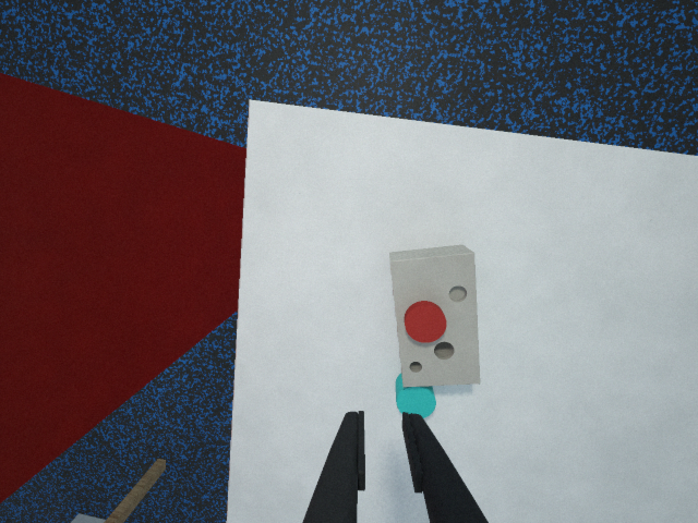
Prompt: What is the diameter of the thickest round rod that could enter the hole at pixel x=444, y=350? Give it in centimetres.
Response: 1.6

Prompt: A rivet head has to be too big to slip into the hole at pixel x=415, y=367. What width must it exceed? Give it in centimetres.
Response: 1.0

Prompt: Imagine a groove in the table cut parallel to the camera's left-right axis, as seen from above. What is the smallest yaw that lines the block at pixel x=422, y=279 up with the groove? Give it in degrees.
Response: 82

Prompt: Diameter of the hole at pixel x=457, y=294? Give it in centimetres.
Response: 1.4

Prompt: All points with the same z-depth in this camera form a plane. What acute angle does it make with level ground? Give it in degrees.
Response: 15

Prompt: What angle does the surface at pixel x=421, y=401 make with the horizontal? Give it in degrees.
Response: 0

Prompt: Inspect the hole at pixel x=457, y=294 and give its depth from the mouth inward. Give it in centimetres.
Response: 0.5

